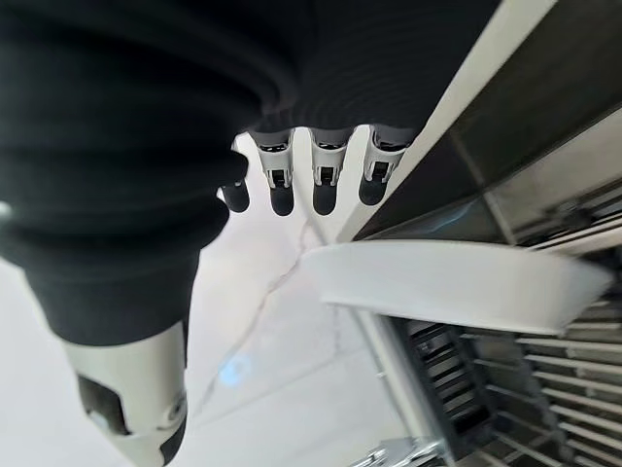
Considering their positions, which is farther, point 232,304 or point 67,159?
point 232,304

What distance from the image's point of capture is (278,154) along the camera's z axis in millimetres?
140

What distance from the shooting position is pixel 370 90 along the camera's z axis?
0.077 meters

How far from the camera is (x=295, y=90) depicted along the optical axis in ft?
0.234

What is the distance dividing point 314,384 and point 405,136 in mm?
531

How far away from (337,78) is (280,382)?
1.860 ft

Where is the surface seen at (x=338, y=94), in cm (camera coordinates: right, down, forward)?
(1.1, -3.9, 7.7)

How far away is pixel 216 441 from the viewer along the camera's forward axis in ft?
1.808

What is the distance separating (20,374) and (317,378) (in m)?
0.488

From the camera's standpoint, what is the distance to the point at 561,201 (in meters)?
0.206

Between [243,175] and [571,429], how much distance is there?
37.7 cm

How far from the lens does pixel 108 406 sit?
0.223 feet

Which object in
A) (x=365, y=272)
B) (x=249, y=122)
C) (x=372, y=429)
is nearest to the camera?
(x=249, y=122)

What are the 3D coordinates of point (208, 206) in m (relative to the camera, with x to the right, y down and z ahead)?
(-0.019, -0.009, 0.065)

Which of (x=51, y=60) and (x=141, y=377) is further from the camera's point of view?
(x=141, y=377)

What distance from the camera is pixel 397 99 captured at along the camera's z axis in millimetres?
82

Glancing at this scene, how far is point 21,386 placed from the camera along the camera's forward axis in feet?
1.604
